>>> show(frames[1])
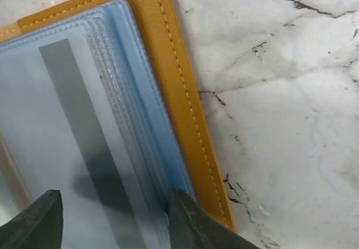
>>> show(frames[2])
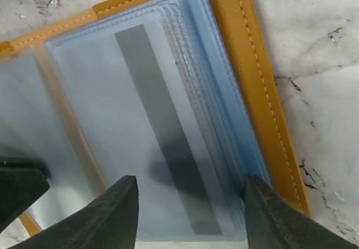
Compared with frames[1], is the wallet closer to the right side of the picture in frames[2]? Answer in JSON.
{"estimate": "yes"}

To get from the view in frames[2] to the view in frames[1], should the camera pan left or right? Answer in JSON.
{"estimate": "right"}

